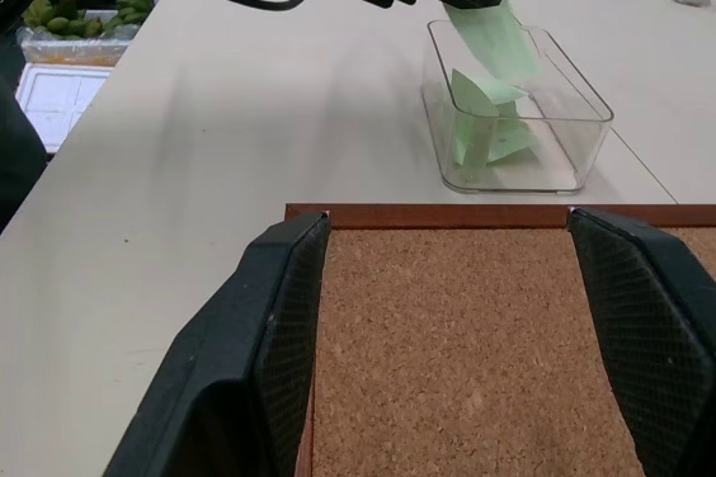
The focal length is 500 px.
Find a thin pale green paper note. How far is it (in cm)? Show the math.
Location: (491, 33)
Opposite edges: (468, 47), (520, 28)
Size in pixels = sqrt((520 - 468)**2 + (47 - 28)**2) = 55 px
Physical size ~ 4.1 cm
Distance = focal length * physical size / size in pixels = 500 * 4.1 / 55 = 37.3 cm
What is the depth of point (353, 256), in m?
0.248
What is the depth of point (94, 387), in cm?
20.1
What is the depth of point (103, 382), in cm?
20.3
